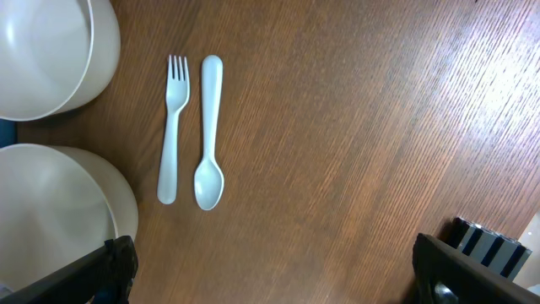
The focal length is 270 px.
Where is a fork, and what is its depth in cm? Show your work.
Pixel: (177, 96)
Edge pixels: (168, 204), (180, 56)
Apparent size = √((180 − 168)² + (204 − 56)²) = 148 px
Actual size ≈ 16.2 cm
Distance = focal length × actual size ÷ apparent size = 270 × 16.2 ÷ 148 = 29.6 cm
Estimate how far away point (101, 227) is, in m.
0.331
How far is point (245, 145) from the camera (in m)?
0.293
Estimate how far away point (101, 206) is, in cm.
32.7
